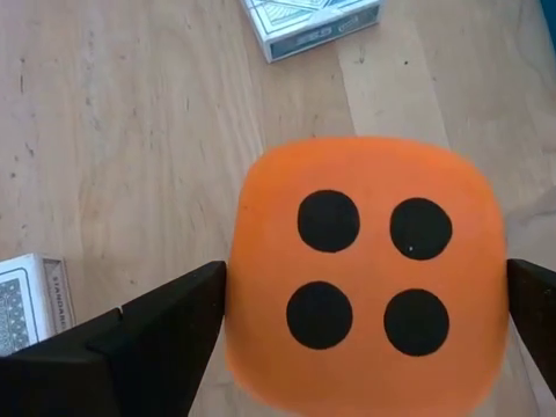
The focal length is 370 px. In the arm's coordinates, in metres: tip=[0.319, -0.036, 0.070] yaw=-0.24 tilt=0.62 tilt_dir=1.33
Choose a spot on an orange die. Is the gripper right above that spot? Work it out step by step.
Orange die: pixel (364, 272)
Where the gripper would land: (364, 273)
Offset right in the picture ≈ -0.001 m
Offset up in the picture ≈ -0.001 m
Picture right, in the arm's axes = (cos(yaw), sin(yaw)) = (cos(-0.24), sin(-0.24)) = (0.971, -0.238)
Picture up, in the arm's axes = (-sin(yaw), cos(yaw)) = (0.238, 0.971)
Move = offset right * picture right + offset up * picture up = -0.001 * (0.971, -0.238) + (-0.001) * (0.238, 0.971) = (-0.001, -0.001) m
Goal = tip + move = (0.319, -0.036) + (-0.001, -0.001) = (0.318, -0.037) m
Length of the move = sqrt((-0.001)^2 + (-0.001)^2) = 0.001 m
Lined up (within 0.02 m)? 0.001 < 0.02, so yes
